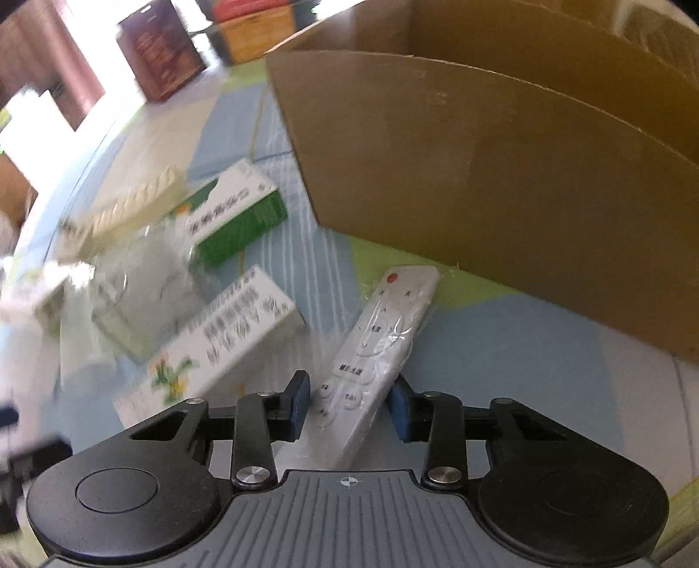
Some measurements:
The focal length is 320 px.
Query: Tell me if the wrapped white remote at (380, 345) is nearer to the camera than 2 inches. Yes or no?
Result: no
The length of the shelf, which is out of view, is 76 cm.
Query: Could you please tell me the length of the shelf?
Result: 76 cm
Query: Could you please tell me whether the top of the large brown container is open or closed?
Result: The large brown container appears to be open at the top.
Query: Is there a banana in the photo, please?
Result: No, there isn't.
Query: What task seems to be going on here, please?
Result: The gripper seems to be picking up or placing a plastic-wrapped remote control on the table.
